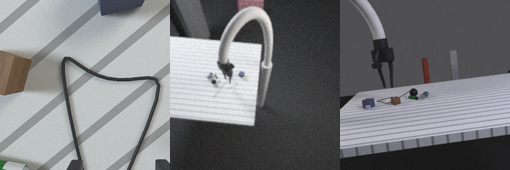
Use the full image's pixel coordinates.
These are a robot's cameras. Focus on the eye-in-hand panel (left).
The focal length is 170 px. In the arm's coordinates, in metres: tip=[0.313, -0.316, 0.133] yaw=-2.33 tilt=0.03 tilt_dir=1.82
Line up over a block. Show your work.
Block: at (8, 72)
Going straight down, the gripper lands at: (114, 134)
Error right in the picture ≈ -0.081 m
Error up in the picture ≈ 0.058 m
Picture right, in the arm's axes = (cos(yaw), sin(yaw)) = (cos(-2.33), sin(-2.33)) = (-0.688, -0.725)
Picture up, in the arm's axes = (-sin(yaw), cos(yaw)) = (0.725, -0.688)
Move = error right × picture right + error up × picture up = -0.081 × (-0.688, -0.725) + 0.058 × (0.725, -0.688) = (0.098, 0.019) m
Goal = tip + move = (0.313, -0.316) + (0.098, 0.019) = (0.411, -0.297) m
Length of the move = √(0.098² + 0.019²) = 0.100 m
Lined up before the move (within 0.02 m)? 0.100 ≥ 0.02, so no
